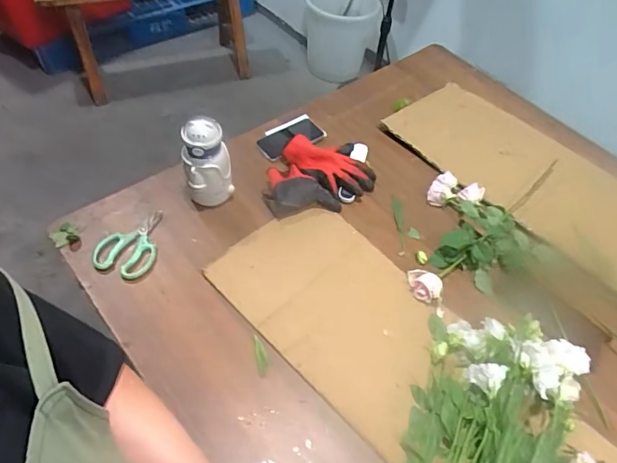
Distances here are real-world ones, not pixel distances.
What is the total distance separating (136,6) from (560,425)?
2.28 m

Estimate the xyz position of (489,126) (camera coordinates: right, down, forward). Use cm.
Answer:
(43.6, -25.2, 107.2)

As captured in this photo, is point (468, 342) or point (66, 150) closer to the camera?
point (468, 342)

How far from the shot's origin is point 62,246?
834mm

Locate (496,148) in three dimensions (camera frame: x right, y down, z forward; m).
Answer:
(0.447, -0.198, 1.059)

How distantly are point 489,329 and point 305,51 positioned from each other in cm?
187.0

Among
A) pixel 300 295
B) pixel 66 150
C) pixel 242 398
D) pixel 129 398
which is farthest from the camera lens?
pixel 66 150

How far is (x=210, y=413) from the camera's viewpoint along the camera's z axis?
0.69 m

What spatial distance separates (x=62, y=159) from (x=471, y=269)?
63.66 inches

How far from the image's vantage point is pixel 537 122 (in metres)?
1.18

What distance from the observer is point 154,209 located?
2.971 feet

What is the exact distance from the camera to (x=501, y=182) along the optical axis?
3.427 feet

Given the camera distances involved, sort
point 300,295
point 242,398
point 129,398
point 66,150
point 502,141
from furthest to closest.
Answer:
point 66,150 > point 502,141 > point 300,295 > point 242,398 > point 129,398

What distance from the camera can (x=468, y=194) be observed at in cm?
94.1

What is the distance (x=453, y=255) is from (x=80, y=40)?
1.76 metres

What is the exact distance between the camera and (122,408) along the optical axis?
40.4 cm

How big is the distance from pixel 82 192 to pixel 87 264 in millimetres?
1025

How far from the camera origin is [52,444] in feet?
0.94

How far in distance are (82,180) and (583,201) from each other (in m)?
1.65

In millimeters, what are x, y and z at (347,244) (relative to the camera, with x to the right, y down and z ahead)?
(79, 25, 893)

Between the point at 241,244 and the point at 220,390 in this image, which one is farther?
the point at 241,244

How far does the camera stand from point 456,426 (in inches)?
26.28

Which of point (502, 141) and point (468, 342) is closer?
point (468, 342)
